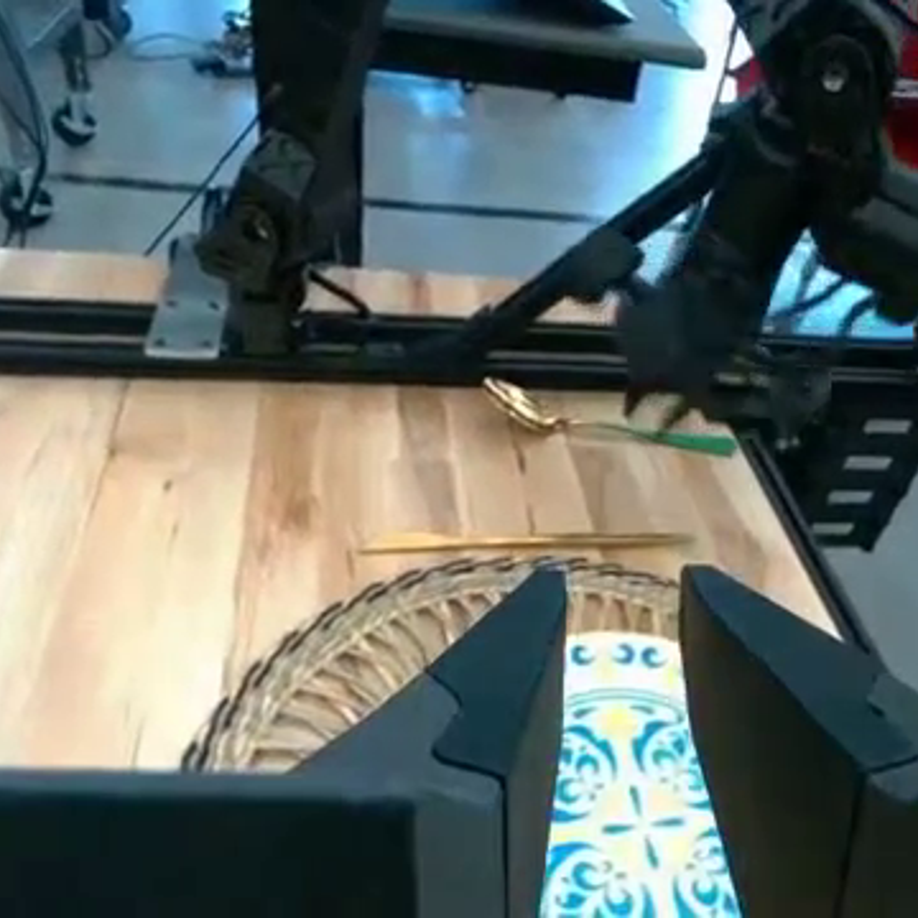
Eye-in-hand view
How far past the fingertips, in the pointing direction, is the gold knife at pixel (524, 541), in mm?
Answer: 389 mm.
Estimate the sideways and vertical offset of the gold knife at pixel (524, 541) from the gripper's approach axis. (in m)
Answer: Left by 0.030 m and down by 0.172 m.
